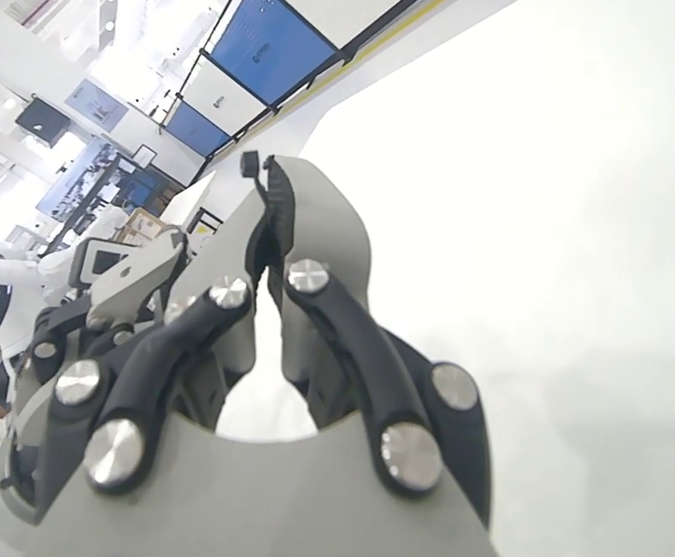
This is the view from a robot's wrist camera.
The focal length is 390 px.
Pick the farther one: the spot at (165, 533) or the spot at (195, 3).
the spot at (195, 3)
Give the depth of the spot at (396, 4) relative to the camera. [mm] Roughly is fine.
2273 millimetres
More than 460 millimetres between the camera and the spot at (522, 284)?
no
